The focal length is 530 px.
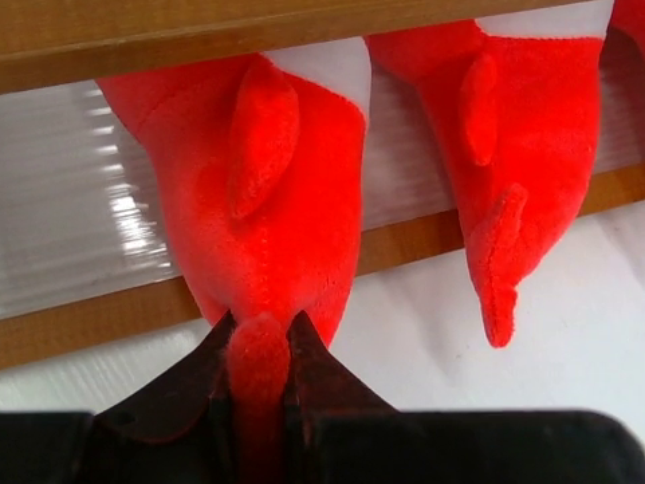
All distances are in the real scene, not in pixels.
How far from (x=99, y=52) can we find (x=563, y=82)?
176 millimetres

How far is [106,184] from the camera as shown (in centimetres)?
23.5

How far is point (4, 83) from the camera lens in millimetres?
97

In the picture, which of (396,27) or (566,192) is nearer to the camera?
(396,27)

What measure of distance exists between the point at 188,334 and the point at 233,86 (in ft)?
0.455

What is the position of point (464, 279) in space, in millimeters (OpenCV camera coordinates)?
(74, 20, 277)

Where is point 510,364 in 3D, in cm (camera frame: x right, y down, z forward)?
(9.6, 6.3, 27.3)

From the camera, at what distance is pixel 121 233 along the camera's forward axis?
0.758ft

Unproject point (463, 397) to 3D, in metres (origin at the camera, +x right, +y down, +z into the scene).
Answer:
(0.070, 0.078, 0.263)

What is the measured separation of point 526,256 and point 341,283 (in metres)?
0.098

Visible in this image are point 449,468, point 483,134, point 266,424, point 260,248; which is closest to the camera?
point 449,468

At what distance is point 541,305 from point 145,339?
20.4 centimetres

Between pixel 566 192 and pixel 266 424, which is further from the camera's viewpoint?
pixel 566 192

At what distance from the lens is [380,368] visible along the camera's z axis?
25.6 cm

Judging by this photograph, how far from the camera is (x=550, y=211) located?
0.213 metres

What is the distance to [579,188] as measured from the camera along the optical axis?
223 millimetres

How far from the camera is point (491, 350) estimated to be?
272 millimetres

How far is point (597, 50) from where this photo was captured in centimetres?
21.6

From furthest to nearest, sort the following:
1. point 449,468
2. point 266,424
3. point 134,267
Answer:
point 134,267
point 266,424
point 449,468

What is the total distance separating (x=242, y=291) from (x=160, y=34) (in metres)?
0.056

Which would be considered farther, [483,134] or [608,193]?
[608,193]

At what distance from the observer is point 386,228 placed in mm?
249

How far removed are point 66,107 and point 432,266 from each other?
0.195m
